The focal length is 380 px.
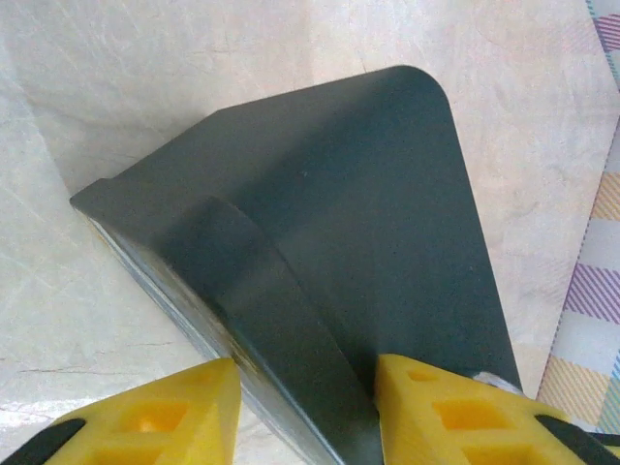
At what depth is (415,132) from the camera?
8.7 cm

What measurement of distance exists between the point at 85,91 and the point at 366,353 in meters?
0.147

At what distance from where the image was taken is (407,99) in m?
0.086

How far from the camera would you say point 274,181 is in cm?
7.3

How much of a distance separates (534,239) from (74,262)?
518 millimetres

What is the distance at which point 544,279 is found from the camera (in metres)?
0.549

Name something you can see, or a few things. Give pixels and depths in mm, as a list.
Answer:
- box [340, 193]: 76 mm

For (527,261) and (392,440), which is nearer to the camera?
(392,440)

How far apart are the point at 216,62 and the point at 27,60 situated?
0.250 ft

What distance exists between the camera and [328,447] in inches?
3.07

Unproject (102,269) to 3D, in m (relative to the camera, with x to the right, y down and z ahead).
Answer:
(-0.089, 0.016, 0.167)

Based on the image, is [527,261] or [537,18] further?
[527,261]

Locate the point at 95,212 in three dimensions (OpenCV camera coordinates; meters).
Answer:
(-0.064, -0.006, 0.116)

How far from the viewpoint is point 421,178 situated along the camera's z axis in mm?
90

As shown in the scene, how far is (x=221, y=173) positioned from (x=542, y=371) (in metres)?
0.719

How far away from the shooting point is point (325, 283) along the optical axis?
0.076 m

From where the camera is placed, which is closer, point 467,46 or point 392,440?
point 392,440

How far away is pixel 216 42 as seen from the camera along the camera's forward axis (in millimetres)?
180
